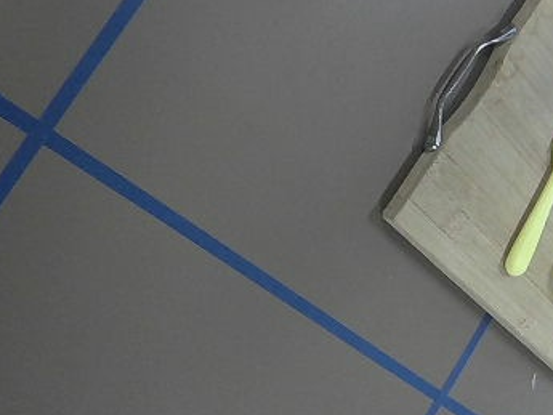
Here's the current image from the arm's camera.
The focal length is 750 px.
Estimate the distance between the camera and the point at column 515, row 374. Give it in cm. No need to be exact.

67

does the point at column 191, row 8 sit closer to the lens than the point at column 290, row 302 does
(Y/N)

Y.

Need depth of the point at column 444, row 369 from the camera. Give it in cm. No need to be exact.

63

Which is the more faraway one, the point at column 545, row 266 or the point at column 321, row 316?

point at column 545, row 266

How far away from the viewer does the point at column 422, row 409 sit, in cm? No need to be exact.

62

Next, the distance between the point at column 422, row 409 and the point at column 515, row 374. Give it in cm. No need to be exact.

11

